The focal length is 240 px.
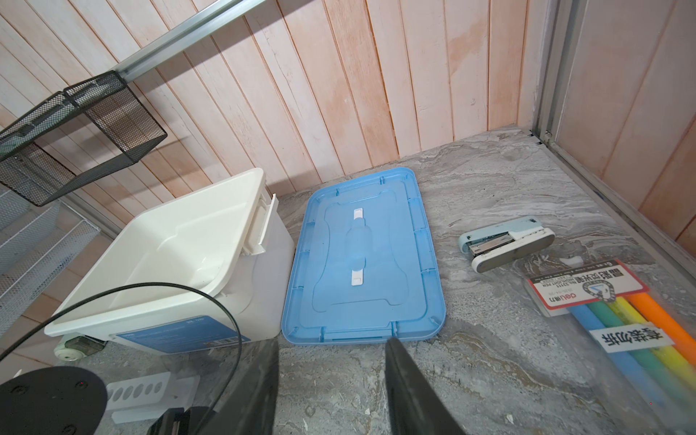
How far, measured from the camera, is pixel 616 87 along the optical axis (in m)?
0.347

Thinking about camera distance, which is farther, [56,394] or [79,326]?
[79,326]

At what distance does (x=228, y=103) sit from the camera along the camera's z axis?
530 millimetres

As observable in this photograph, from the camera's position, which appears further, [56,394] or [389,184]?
[389,184]

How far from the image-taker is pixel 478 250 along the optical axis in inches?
13.16

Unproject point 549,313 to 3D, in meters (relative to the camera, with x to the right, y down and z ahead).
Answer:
(0.242, 0.104, 0.269)

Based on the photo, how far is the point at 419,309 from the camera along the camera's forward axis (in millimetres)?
327

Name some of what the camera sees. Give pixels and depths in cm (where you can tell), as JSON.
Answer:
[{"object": "stapler", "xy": [508, 241], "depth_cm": 32.7}, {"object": "white rack", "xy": [139, 392], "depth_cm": 36.2}, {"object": "highlighter pack", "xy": [621, 313]}]

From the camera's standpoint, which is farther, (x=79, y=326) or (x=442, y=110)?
(x=442, y=110)

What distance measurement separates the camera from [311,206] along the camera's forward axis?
1.860ft

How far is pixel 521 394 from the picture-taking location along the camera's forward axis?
243mm

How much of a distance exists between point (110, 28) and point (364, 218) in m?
0.585

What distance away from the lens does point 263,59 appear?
1.547ft

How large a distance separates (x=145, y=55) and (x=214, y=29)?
0.144 meters

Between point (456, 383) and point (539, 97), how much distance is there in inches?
19.70

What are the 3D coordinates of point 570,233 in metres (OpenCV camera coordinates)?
(0.320, 0.026, 0.323)

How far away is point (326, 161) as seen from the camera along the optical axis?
600 mm

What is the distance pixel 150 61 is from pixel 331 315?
20.77 inches
